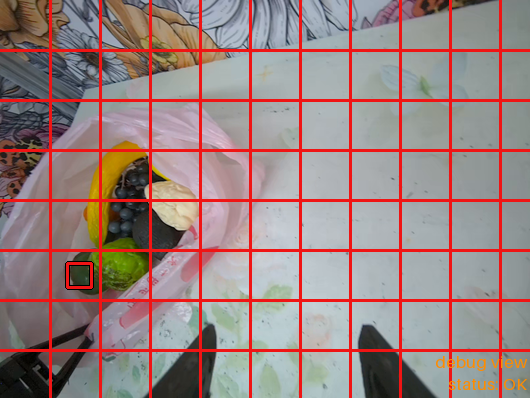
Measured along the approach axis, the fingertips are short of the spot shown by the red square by 183 millimetres.
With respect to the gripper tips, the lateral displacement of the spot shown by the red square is 306 millimetres left.
